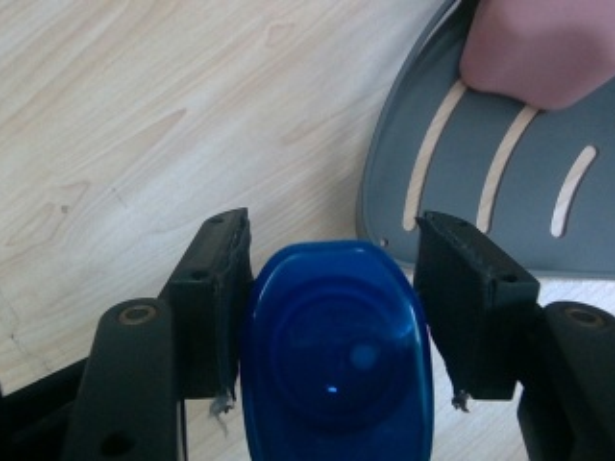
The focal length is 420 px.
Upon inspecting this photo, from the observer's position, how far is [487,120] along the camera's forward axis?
24.2 cm

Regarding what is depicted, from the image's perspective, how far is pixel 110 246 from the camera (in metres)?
0.241

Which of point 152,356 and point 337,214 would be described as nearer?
point 152,356

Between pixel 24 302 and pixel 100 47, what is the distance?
16.3cm

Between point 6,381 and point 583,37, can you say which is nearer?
point 583,37

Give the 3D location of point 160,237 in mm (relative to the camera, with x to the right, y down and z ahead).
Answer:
(-86, 4, 240)

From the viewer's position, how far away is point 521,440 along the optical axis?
0.219 metres

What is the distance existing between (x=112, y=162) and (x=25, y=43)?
0.101 m

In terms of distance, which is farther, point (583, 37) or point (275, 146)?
point (275, 146)

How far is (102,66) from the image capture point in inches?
10.07

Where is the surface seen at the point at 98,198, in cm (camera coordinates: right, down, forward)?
(-12.4, -1.9, 24.5)

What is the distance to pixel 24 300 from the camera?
0.238 metres

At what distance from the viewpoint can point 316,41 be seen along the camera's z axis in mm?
253

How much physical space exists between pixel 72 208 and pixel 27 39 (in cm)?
11.7

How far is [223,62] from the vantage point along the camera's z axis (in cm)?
25.3

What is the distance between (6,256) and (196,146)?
13.1cm

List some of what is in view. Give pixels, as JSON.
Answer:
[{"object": "glossy blue oval cap", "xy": [335, 350]}]

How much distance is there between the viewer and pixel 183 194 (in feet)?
0.798
